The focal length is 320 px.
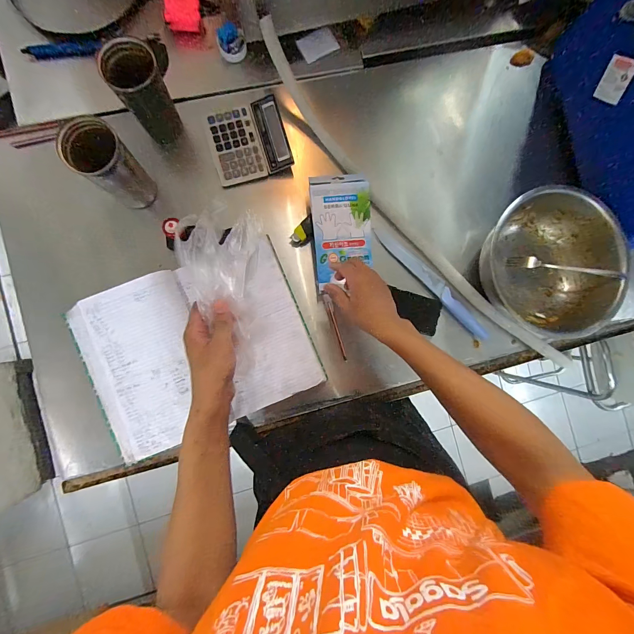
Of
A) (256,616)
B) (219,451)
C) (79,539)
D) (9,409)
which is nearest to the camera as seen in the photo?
(256,616)

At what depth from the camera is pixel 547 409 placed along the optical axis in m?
1.479

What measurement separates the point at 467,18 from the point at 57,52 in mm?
842

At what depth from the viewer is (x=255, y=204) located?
65.0 centimetres

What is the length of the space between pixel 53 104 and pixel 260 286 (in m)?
0.529

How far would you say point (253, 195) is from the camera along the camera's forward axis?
2.115 ft

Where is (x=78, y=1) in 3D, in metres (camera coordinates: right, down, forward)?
(-0.459, -0.608, 0.610)

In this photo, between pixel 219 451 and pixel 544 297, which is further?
pixel 544 297

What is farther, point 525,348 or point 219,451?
point 525,348

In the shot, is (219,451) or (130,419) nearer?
(219,451)

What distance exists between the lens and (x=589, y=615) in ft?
0.615

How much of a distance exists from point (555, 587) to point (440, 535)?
0.092 m

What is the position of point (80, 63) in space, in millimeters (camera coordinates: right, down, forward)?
(-447, -479, 598)

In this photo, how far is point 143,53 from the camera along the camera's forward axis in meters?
0.513

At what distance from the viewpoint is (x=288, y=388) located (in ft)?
1.962

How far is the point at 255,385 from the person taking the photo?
1.964ft

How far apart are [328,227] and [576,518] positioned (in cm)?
51.2

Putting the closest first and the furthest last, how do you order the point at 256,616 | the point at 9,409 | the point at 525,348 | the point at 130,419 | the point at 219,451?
1. the point at 256,616
2. the point at 219,451
3. the point at 130,419
4. the point at 525,348
5. the point at 9,409

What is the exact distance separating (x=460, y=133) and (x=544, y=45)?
0.896ft

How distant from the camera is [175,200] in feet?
2.127

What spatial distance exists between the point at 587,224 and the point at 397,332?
1.561 ft

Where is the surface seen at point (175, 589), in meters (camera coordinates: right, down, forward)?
(-0.147, 0.284, 0.329)

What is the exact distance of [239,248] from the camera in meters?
0.426
